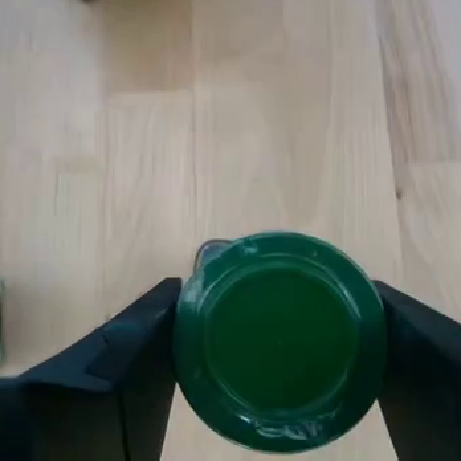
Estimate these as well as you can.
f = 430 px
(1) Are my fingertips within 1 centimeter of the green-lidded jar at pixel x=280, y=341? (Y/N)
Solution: N.
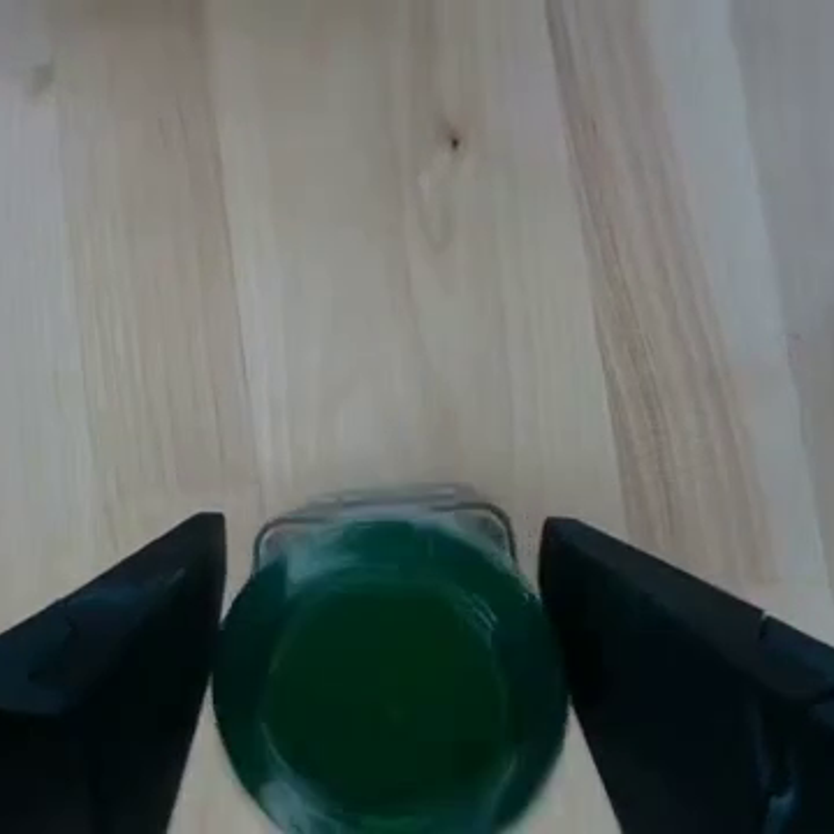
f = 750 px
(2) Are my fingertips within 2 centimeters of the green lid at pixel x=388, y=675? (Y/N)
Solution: N.
